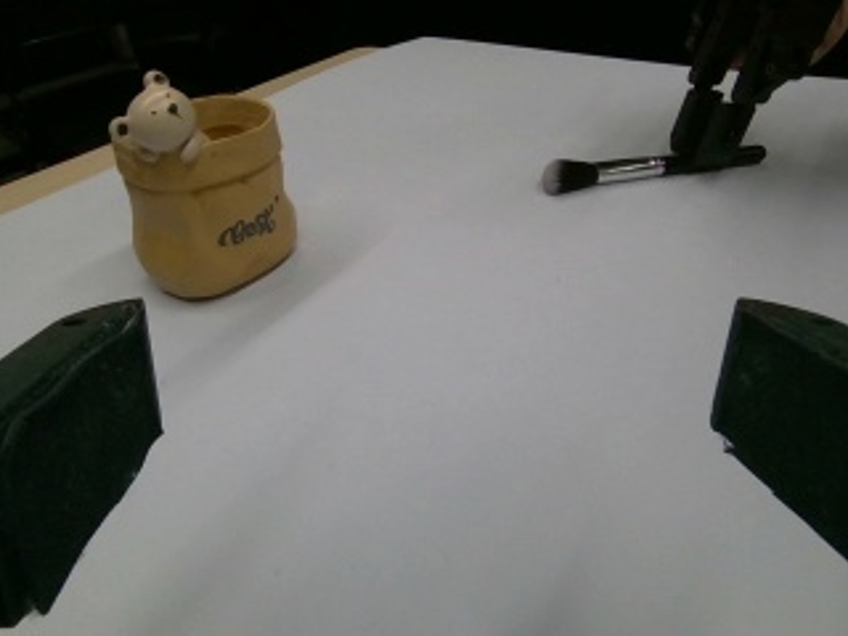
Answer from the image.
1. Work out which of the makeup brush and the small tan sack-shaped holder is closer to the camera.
It looks like the small tan sack-shaped holder is nearer.
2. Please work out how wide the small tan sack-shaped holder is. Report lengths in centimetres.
Maybe 7.0 cm.
